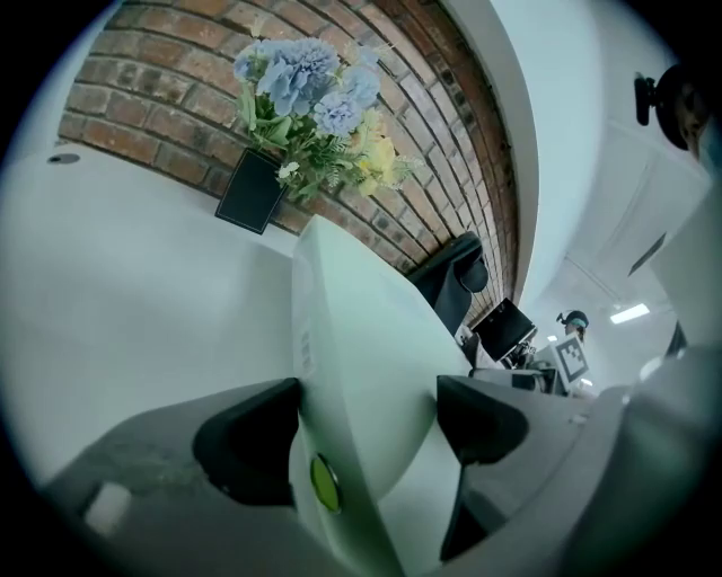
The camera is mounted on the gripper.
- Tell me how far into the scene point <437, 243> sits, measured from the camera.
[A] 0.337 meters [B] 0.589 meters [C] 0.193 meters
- B
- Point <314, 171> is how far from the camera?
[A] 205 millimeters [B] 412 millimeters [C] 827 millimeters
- A
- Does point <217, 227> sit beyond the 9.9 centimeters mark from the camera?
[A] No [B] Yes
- B
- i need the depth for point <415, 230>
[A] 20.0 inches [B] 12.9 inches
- A
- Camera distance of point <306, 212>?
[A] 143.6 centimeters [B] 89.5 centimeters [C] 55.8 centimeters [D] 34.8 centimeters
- D
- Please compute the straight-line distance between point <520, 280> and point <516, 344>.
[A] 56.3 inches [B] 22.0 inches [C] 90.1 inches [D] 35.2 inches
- B
